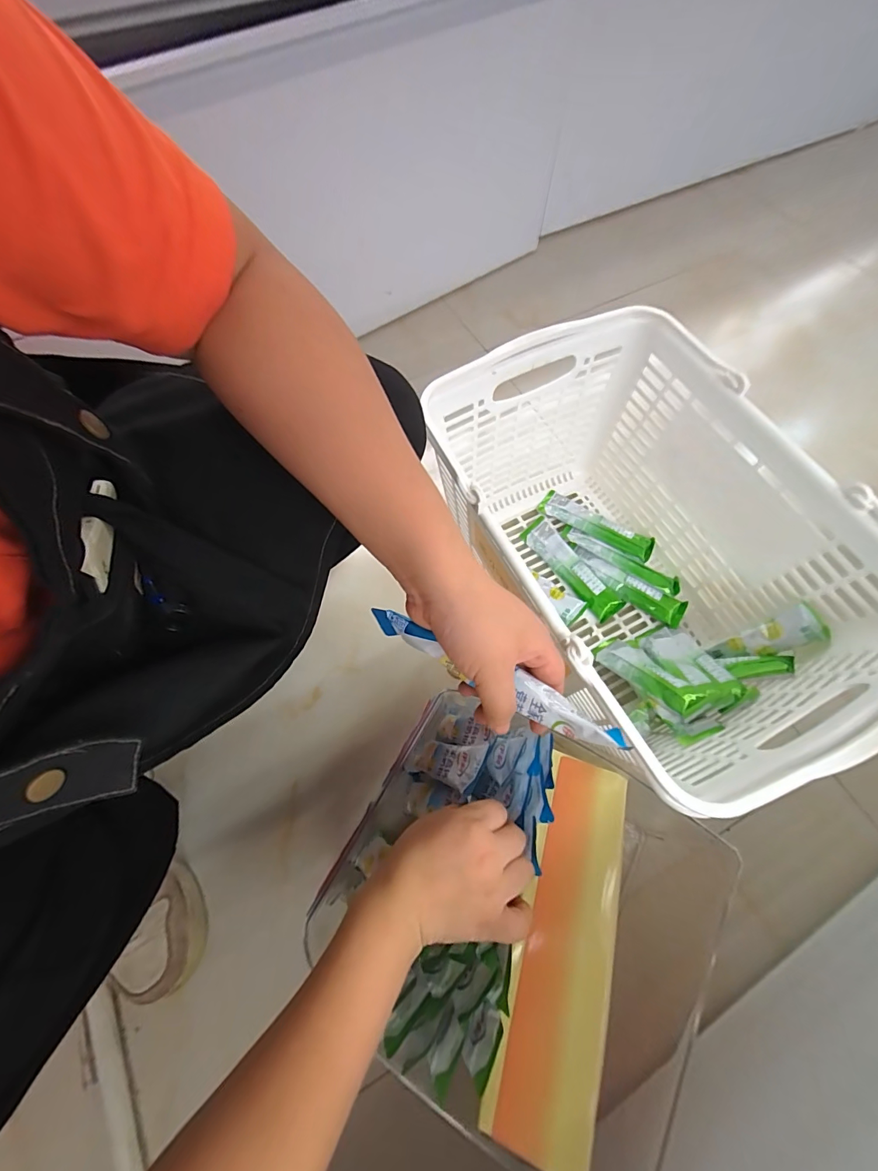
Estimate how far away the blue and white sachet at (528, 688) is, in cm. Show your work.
Edges: (381, 609), (616, 748)
True size ≈ 16.5 cm
Size in pixels = √((616 − 381)² + (748 − 609)²) = 273 px
Focal length ≈ 420 px
Depth = focal length × true size ÷ size in pixels = 420 × 16.5 ÷ 273 = 25.4 cm
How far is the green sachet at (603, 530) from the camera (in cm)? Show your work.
Edges: (542, 500), (652, 552)
True size ≈ 17.4 cm
Size in pixels = √((652 − 542)² + (552 − 500)²) = 122 px
Depth = focal length × true size ÷ size in pixels = 420 × 17.4 ÷ 122 = 59.9 cm
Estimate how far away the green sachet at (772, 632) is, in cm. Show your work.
Edges: (706, 651), (823, 620)
True size ≈ 13.1 cm
Size in pixels = √((823 − 706)² + (651 − 620)²) = 121 px
Depth = focal length × true size ÷ size in pixels = 420 × 13.1 ÷ 121 = 45.5 cm
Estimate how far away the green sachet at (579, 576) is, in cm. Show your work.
Edges: (529, 524), (613, 615)
True size ≈ 16.7 cm
Size in pixels = √((613 − 529)² + (615 − 524)²) = 124 px
Depth = focal length × true size ÷ size in pixels = 420 × 16.7 ÷ 124 = 56.6 cm
